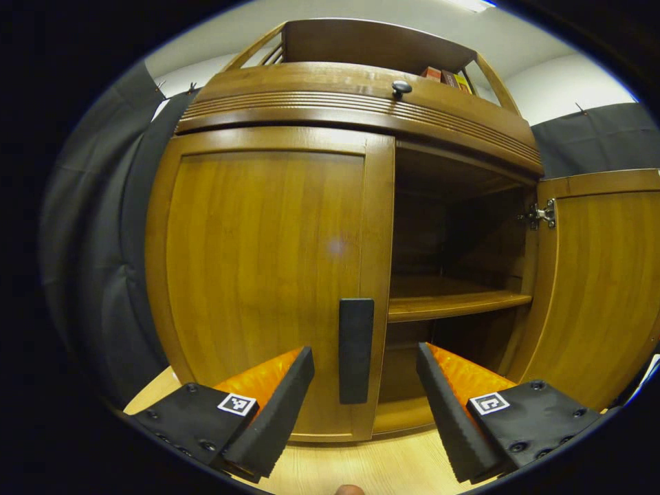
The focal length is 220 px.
**Question:** camera to the shoe cabinet at <364, 110> distance pls
A: 31.4 centimetres B: 79.5 centimetres C: 19.8 centimetres D: 50.0 centimetres
**Answer:** C

**Question:** Is point <443, 301> less than 16 centimetres away from where the picture was taken?
A: No B: Yes
**Answer:** A

**Question:** Not the pixel distance, the real one: how far is point <256, 339> from the shoe cabinet at <364, 110>?
A: 61.4 centimetres B: 30.3 centimetres
**Answer:** B

**Question:** Please identify which of point <500, 115> and point <453, 213> is nearest the camera.
A: point <500, 115> B: point <453, 213>
**Answer:** A

**Question:** Tell me the distance from the camera to point <469, 353>.
A: 56.6 centimetres B: 37.2 centimetres C: 86.1 centimetres
**Answer:** B

**Question:** distance from camera to point <336, 335>?
A: 20.8 centimetres B: 44.7 centimetres
**Answer:** A

**Question:** From the camera, how far is point <256, 339>?
A: 43.2 centimetres B: 20.5 centimetres C: 9.7 centimetres D: 4.6 centimetres
**Answer:** B

